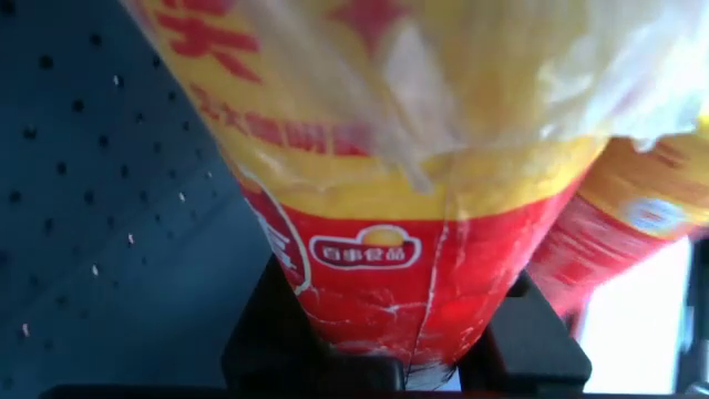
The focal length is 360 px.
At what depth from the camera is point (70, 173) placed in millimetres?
194

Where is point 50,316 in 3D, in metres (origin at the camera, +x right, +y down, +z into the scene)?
(-0.186, 0.067, 0.220)

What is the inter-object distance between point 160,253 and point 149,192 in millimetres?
57

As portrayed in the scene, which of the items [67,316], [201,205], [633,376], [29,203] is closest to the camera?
[29,203]

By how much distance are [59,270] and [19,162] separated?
2.91 inches

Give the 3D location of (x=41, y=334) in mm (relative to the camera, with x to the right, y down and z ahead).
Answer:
(-191, 78, 220)

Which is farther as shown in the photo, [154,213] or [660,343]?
[660,343]

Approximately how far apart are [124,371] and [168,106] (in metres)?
0.221

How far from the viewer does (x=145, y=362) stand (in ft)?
1.021

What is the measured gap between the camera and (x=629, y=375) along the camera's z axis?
1.292 feet

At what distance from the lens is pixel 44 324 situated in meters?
0.219

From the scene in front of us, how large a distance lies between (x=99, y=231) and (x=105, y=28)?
12.0 cm

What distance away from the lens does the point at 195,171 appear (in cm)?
27.3

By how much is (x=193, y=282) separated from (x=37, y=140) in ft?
0.599

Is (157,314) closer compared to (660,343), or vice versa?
(157,314)

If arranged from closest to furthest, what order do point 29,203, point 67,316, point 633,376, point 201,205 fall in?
1. point 29,203
2. point 67,316
3. point 201,205
4. point 633,376

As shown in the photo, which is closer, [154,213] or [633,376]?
[154,213]

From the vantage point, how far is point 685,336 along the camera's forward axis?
42.1cm

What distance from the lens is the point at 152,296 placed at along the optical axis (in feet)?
0.947

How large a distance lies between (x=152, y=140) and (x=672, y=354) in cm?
56.5

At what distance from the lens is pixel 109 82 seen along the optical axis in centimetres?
19.0

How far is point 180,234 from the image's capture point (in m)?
0.288

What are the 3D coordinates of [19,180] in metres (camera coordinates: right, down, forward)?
(-0.163, -0.013, 0.175)
